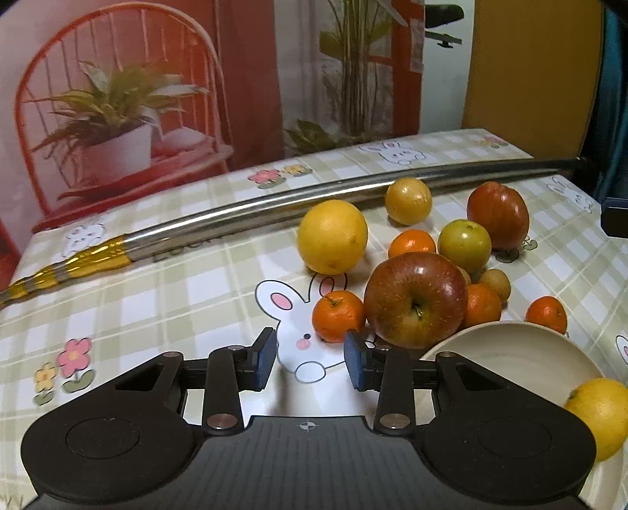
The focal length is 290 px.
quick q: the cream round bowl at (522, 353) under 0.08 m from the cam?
No
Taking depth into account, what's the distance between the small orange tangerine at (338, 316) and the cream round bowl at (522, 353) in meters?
0.133 m
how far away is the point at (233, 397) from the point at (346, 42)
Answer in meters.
0.634 m
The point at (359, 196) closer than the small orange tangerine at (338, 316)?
No
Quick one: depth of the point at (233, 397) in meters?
0.069 m
